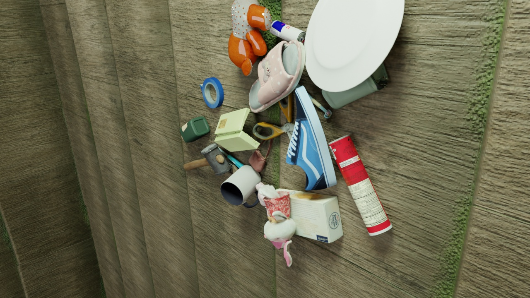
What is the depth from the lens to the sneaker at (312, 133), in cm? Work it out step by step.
Edges: (295, 88), (323, 188)
True size parallel to the image plane: about 23.4 cm
Apparent size = sqrt((323 - 295)^2 + (188 - 88)^2) = 104 px
Focal length: about 380 px
Distance from the camera = focal length * true size / apparent size = 380 * 23.4 / 104 = 85.5 cm
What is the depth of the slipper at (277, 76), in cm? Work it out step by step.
Edges: (284, 40), (262, 111)
True size parallel to the image plane: about 17.6 cm
Apparent size = sqrt((284 - 262)^2 + (111 - 40)^2) = 74 px
Distance from the camera = focal length * true size / apparent size = 380 * 17.6 / 74 = 90.4 cm
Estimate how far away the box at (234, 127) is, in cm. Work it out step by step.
Edges: (215, 142), (259, 142)
True size parallel to the image plane: about 12.5 cm
Apparent size = 259 - 215 = 44 px
Distance from the camera = focal length * true size / apparent size = 380 * 12.5 / 44 = 108.0 cm
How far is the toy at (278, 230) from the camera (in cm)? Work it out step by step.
Edges: (274, 188), (286, 265)
True size parallel to the image plane: about 19.5 cm
Apparent size = sqrt((286 - 274)^2 + (265 - 188)^2) = 78 px
Distance from the camera = focal length * true size / apparent size = 380 * 19.5 / 78 = 95.0 cm
